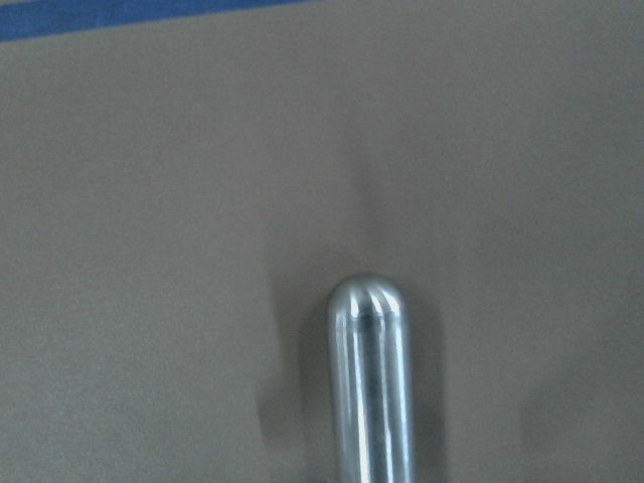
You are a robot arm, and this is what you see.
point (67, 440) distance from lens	160 mm
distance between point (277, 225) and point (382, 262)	35 mm
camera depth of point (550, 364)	155 mm
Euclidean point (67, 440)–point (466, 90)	174 mm
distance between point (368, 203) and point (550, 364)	81 mm
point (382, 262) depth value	149 mm
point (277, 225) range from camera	146 mm
